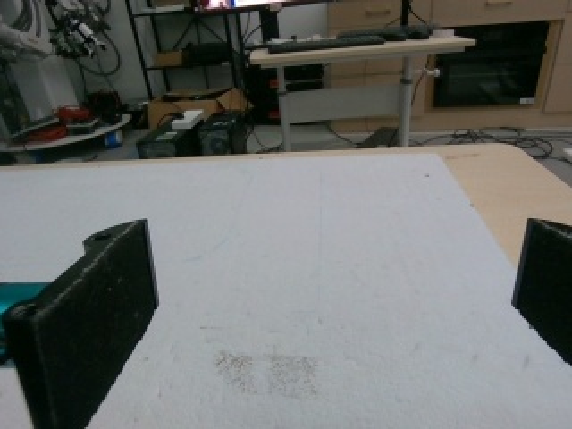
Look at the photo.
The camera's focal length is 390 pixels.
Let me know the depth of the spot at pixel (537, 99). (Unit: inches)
95.1 in.
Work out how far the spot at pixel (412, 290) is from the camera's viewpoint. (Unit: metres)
0.235 m.
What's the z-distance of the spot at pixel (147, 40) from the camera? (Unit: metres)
3.277 m.
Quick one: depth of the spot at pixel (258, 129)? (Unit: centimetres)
296.1 cm.
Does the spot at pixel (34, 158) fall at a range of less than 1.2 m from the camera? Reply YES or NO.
NO.
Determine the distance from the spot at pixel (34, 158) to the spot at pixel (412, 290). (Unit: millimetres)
3149 mm.
